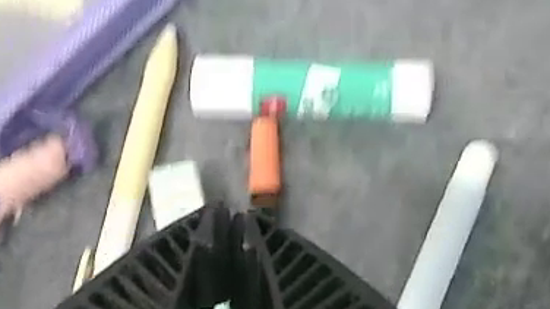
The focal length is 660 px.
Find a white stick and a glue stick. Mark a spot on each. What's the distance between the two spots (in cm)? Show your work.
White stick: at (448, 229), depth ~ 21.2 cm
Glue stick: at (312, 88), depth ~ 22.4 cm
Gap across the image ~ 6.2 cm
Depth gap = 22.4 - 21.2 = 1.2 cm
Distance = sqrt(gap across the image**2 + depth gap**2) = sqrt(6.2**2 + 1.2**2) = 6.3 cm
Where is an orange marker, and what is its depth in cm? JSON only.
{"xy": [265, 155], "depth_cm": 22.5}
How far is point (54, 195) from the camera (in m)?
0.237
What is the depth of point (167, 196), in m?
0.215
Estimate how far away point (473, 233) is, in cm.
21.8
